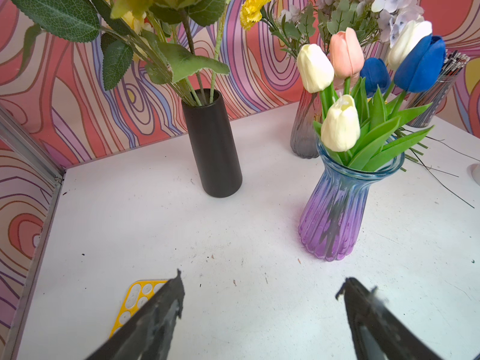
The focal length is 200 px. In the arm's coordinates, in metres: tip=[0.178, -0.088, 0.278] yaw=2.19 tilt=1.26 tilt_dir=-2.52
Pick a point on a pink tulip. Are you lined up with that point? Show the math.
Pink tulip: pixel (346, 53)
Spot straight below the gripper: (262, 359)
Offset right in the image ≈ 0.090 m
Offset up in the image ≈ 0.200 m
Image right, in the arm's axes = (cos(yaw), sin(yaw)) = (cos(2.19), sin(2.19)) = (-0.580, 0.814)
Image up, in the arm's axes = (-sin(yaw), cos(yaw)) = (-0.814, -0.580)
Move = offset right × image right + offset up × image up = 0.090 × (-0.580, 0.814) + 0.200 × (-0.814, -0.580) = (-0.215, -0.043) m
Target = tip + move = (0.178, -0.088) + (-0.215, -0.043) = (-0.037, -0.131) m
Length of the move = √((-0.215)² + (-0.043)²) = 0.219 m
Lined up (within 0.02 m)? 0.219 ≥ 0.02, so no
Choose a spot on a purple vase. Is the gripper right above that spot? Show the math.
Purple vase: pixel (330, 223)
Spot straight below the gripper: (262, 359)
Offset right in the image ≈ 0.104 m
Offset up in the image ≈ 0.138 m
Image right, in the arm's axes = (cos(yaw), sin(yaw)) = (cos(2.19), sin(2.19)) = (-0.580, 0.814)
Image up, in the arm's axes = (-sin(yaw), cos(yaw)) = (-0.814, -0.580)
Move = offset right × image right + offset up × image up = 0.104 × (-0.580, 0.814) + 0.138 × (-0.814, -0.580) = (-0.173, 0.005) m
Target = tip + move = (0.178, -0.088) + (-0.173, 0.005) = (0.005, -0.083) m
Length of the move = √((-0.173)² + 0.005²) = 0.173 m
Lined up (within 0.02 m)? 0.173 ≥ 0.02, so no
